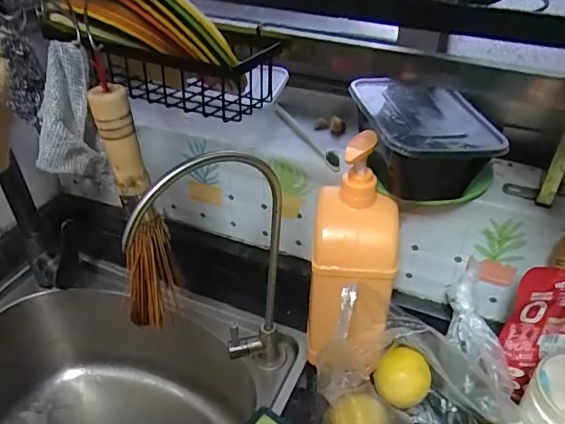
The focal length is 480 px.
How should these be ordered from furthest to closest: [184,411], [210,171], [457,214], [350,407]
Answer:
[184,411], [210,171], [457,214], [350,407]

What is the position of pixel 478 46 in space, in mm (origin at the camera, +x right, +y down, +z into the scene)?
(223, -188, 541)

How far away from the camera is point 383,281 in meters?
0.490

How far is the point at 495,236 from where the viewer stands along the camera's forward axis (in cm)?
51.5

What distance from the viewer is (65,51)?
364 mm

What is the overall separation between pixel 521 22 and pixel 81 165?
334mm

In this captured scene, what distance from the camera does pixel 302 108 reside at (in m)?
0.658

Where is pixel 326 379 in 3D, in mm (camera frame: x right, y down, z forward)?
(46, 173, 498)

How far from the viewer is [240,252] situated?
689mm

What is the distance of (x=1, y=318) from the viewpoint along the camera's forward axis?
0.692 meters

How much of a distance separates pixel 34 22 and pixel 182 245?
1.103 feet

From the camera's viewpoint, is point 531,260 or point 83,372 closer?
point 531,260

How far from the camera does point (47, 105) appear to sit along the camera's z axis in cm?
37.4

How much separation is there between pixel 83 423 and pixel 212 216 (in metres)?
0.390

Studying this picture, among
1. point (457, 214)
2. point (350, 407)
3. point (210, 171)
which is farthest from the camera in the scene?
point (210, 171)

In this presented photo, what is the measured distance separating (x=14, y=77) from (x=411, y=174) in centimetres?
36.2

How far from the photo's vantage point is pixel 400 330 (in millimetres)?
517

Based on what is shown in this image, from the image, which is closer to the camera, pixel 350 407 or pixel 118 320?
pixel 350 407

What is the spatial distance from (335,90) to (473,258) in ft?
0.967

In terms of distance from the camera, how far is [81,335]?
0.767 metres

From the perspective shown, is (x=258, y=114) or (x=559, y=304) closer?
(x=559, y=304)

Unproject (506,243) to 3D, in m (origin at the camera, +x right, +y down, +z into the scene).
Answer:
(0.239, 0.033, 0.511)

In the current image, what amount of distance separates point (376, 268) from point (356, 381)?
0.374 feet
